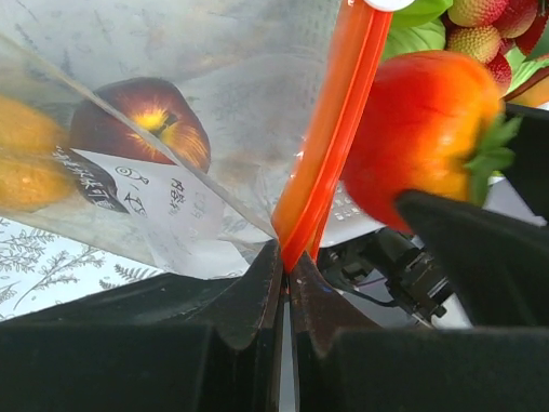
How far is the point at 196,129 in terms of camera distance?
0.342 meters

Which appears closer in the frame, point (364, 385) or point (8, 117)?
point (364, 385)

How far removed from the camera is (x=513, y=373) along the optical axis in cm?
3.1

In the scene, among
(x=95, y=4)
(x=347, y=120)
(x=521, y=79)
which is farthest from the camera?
(x=521, y=79)

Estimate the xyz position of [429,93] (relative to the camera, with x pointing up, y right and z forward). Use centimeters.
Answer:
(4.1, 5.6, 15.1)

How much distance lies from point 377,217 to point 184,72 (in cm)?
20.9

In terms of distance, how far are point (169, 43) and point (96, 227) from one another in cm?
15.7

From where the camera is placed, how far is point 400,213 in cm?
16.0

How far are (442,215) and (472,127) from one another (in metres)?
0.036

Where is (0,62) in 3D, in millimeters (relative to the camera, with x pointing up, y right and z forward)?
(85, -161, 251)

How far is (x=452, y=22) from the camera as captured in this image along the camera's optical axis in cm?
29.6

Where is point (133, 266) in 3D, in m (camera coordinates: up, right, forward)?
(-0.056, -0.131, 0.398)

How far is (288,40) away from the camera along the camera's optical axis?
1.148 ft

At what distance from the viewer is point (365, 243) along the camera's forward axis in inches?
23.65

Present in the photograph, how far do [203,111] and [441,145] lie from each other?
23.3cm

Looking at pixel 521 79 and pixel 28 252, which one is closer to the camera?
pixel 28 252

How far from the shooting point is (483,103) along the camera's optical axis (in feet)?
0.502

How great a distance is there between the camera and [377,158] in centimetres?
16.0

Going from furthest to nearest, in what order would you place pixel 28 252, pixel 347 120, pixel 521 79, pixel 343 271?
pixel 343 271
pixel 521 79
pixel 28 252
pixel 347 120

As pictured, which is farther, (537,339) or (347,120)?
(347,120)

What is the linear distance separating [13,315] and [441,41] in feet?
1.309

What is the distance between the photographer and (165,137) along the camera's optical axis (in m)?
0.328

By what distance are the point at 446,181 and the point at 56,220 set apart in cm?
28.6
